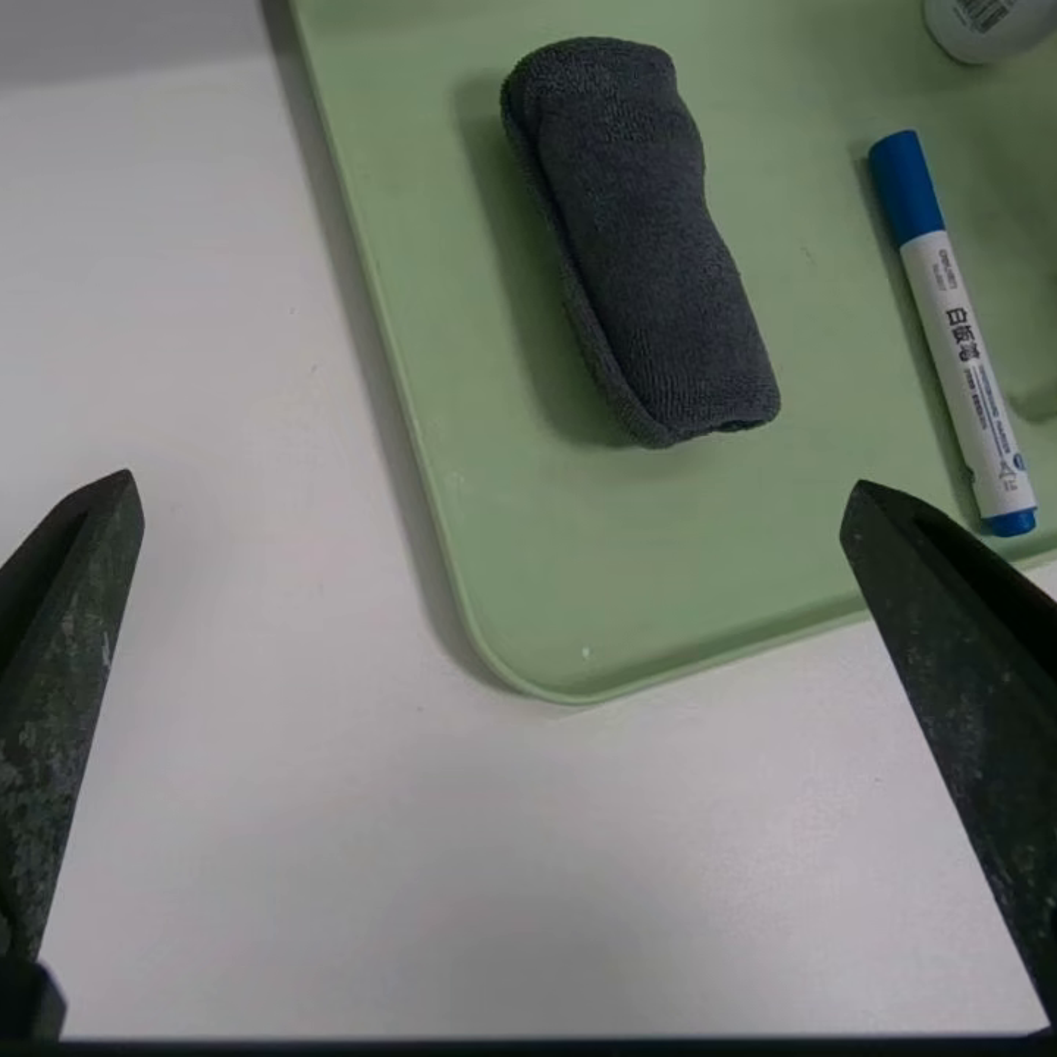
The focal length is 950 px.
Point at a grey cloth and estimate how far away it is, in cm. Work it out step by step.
Position in the image: (602, 129)
Opposite edges: (562, 265), (709, 217)
Span in the image = sqrt((709 - 562)^2 + (265 - 217)^2) = 155 px
Physical span ≈ 4.4 cm
Distance = focal length * physical span / span in the image = 950 * 4.4 / 155 = 27.0 cm
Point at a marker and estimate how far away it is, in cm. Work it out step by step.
Position in the image: (903, 181)
Opposite edges: (890, 136), (1017, 535)
Span in the image = sqrt((1017 - 890)^2 + (535 - 136)^2) = 419 px
Physical span ≈ 14.4 cm
Distance = focal length * physical span / span in the image = 950 * 14.4 / 419 = 32.6 cm
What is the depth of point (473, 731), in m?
0.277
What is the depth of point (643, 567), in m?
0.295
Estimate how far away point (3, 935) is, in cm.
8.0
